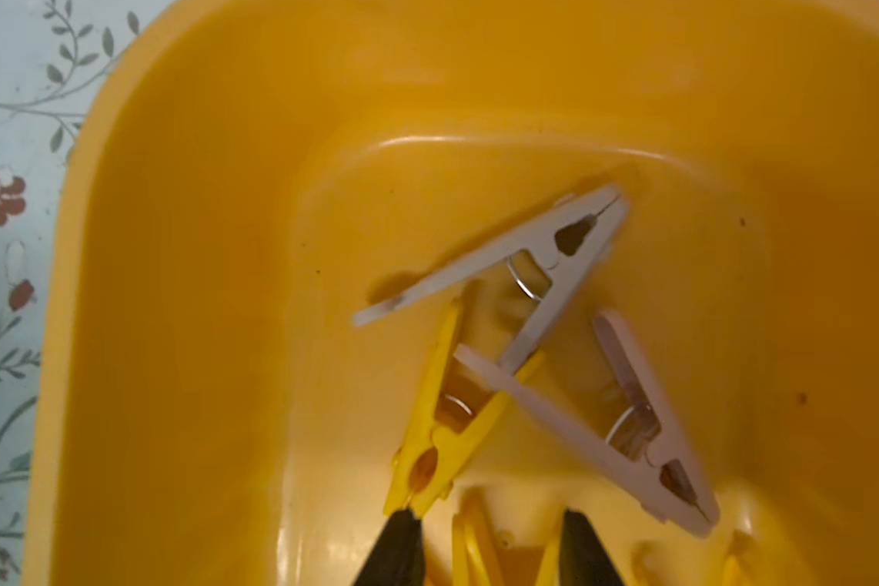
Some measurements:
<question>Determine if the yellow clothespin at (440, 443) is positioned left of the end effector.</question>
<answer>yes</answer>
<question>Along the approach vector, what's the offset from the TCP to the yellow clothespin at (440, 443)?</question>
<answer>3.8 cm</answer>
